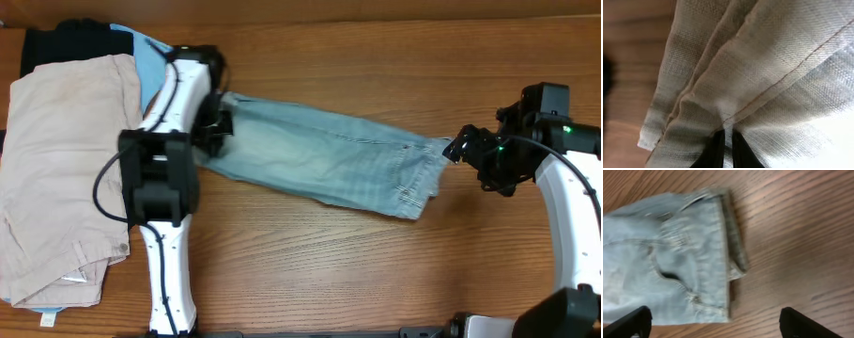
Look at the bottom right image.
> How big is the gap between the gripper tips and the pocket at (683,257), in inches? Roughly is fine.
7
